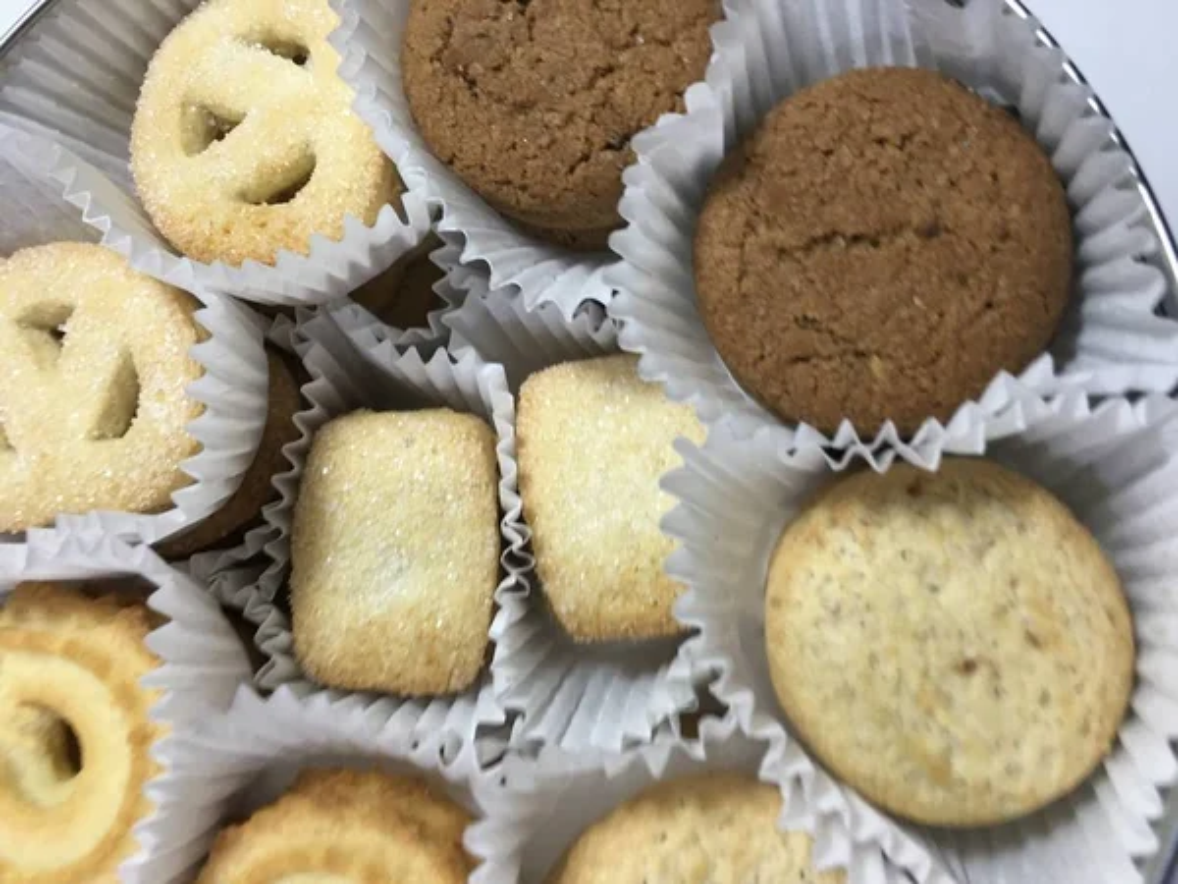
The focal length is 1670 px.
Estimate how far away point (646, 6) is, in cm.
22.8
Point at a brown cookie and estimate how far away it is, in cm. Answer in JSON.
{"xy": [880, 250], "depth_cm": 21.2}
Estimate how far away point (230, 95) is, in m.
0.246
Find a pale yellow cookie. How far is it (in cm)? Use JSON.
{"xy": [951, 641], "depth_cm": 20.5}
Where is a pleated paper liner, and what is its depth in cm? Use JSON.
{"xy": [523, 617], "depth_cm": 23.7}
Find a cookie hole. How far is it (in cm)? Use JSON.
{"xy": [118, 401], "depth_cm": 24.0}
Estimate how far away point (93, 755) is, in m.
0.238
